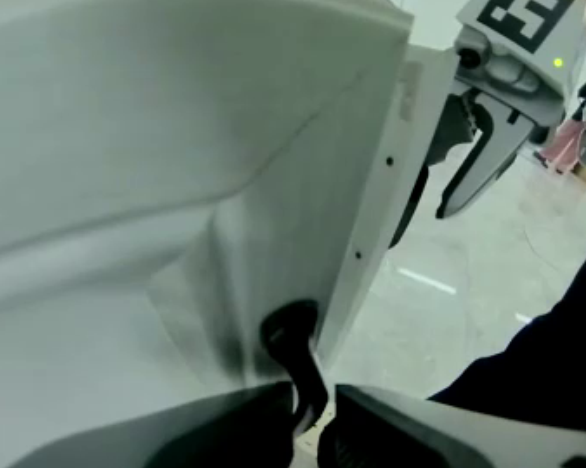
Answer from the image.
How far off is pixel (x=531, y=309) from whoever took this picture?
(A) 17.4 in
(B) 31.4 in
B
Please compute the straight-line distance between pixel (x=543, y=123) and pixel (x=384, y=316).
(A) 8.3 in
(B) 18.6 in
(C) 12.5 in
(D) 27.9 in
D
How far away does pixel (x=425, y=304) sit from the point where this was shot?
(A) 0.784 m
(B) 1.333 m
A
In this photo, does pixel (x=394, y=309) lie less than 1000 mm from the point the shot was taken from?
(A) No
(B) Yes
B
